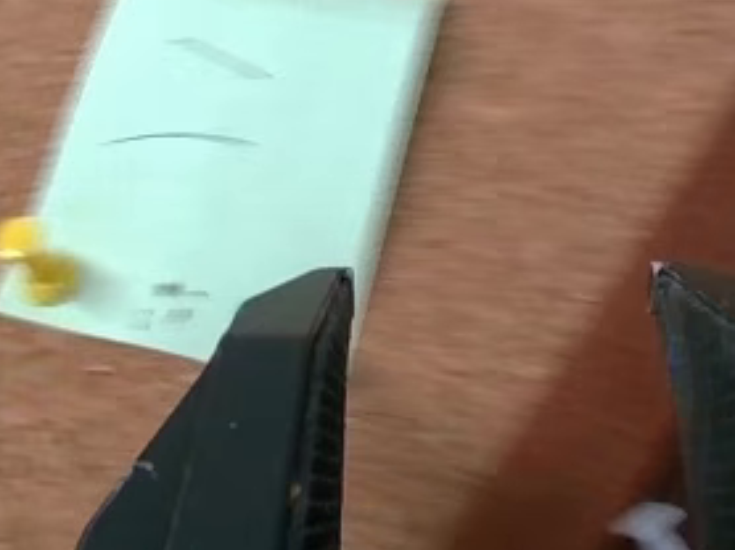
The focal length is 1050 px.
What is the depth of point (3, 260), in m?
0.15
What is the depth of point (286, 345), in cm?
7.8
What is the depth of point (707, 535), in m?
0.09
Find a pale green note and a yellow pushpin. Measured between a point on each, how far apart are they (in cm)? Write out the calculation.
Pale green note: pixel (244, 99), depth: about 16.0 cm
Yellow pushpin: pixel (17, 244), depth: about 13.5 cm
Gap across the image: about 3.4 cm
Depth gap = 16.0 - 13.5 = 2.5 cm
Distance = sqrt(gap across the image^2 + depth gap^2) = sqrt(3.4^2 + 2.5^2) = 4.2 cm
